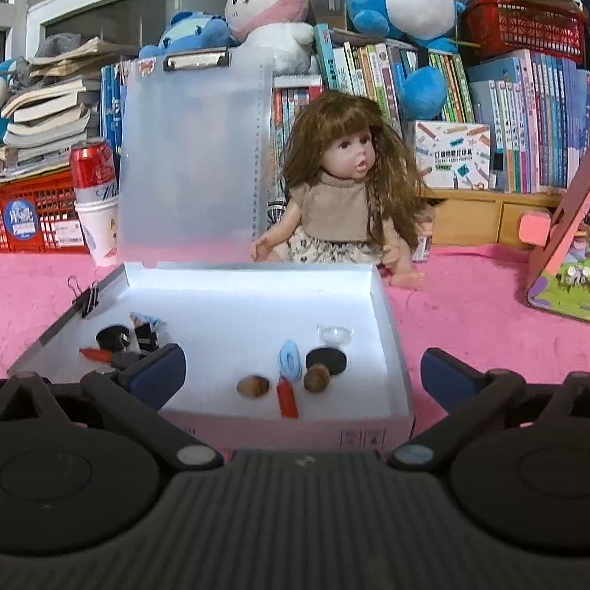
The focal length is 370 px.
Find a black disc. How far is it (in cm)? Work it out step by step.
Position in the image: (326, 356)
Edge pixels: (306, 355), (346, 364)
Span in the image = √((346 − 306)² + (364 − 355)²) = 41 px
Physical span ≈ 3.3 cm
Distance = focal length × physical span / span in the image = 370 × 3.3 / 41 = 29.8 cm
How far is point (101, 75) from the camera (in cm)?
46.5
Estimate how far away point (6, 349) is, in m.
0.285
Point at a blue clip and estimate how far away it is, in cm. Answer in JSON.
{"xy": [289, 363], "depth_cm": 28.3}
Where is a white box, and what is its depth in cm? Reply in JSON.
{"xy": [231, 318], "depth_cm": 35.3}
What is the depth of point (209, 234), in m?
0.475
